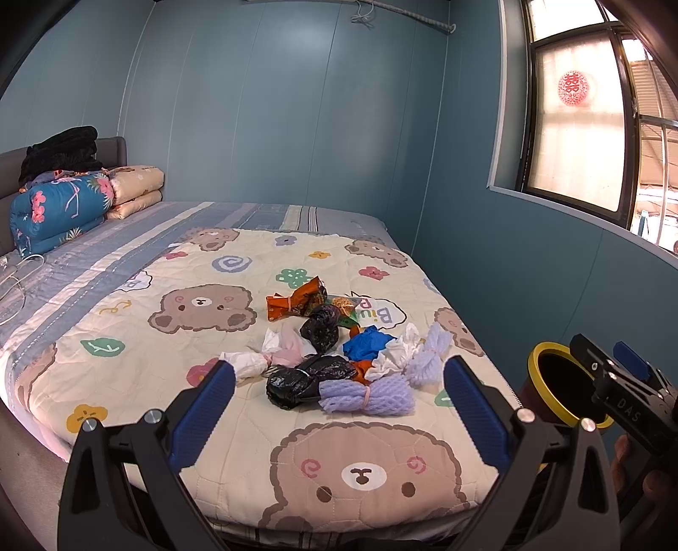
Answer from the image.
Between the spot at pixel [284, 273] and the spot at pixel [358, 143], the object deeper in the scene is the spot at pixel [358, 143].
From the look of it, the spot at pixel [498, 409] is 71 mm from the camera.
As the crow flies, the spot at pixel [239, 313] to the spot at pixel [284, 273] is 203 mm.
Comparing the spot at pixel [239, 313] and the spot at pixel [118, 248], the more distant object is the spot at pixel [118, 248].
In camera coordinates, the spot at pixel [168, 256] has a depth of 669 mm.
The depth of the spot at pixel [209, 195] is 1757 mm.
